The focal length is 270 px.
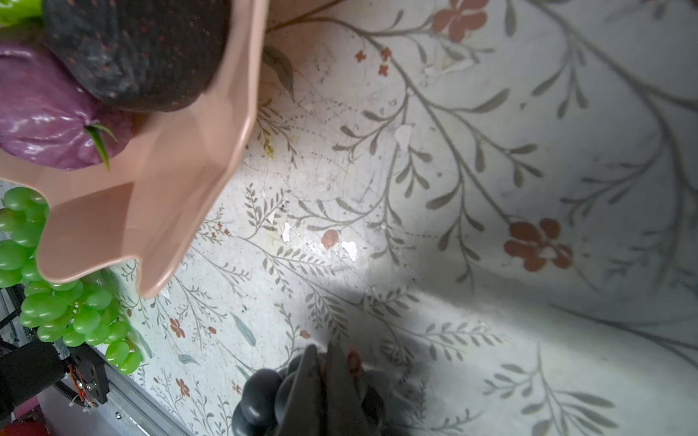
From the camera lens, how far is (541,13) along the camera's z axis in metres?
0.08

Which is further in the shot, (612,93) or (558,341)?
(558,341)

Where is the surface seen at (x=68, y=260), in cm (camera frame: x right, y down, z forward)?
(-13.6, 1.9, 11.8)

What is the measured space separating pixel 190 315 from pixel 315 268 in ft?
0.43

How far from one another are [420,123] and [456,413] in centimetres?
12.0

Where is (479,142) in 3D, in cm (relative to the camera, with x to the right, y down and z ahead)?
(4.4, -2.5, 9.5)

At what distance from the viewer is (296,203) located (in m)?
0.13

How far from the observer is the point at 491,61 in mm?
88

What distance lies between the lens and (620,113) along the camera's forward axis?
8.1 centimetres

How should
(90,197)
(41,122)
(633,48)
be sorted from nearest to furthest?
(633,48) < (41,122) < (90,197)

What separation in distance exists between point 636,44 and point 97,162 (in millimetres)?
206

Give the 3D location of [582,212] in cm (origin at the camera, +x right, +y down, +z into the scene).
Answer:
(7.2, -0.2, 9.0)

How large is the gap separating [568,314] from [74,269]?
0.669ft

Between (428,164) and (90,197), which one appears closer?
(428,164)

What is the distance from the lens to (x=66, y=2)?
0.236 ft

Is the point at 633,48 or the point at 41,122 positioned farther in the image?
the point at 41,122

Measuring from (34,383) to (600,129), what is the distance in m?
0.57

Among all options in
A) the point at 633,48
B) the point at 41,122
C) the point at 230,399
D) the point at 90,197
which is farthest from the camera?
the point at 230,399

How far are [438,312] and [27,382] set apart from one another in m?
0.50

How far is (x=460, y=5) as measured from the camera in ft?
0.28

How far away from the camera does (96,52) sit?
0.256 feet

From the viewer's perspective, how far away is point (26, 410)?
54.7cm

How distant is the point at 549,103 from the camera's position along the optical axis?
0.281 ft
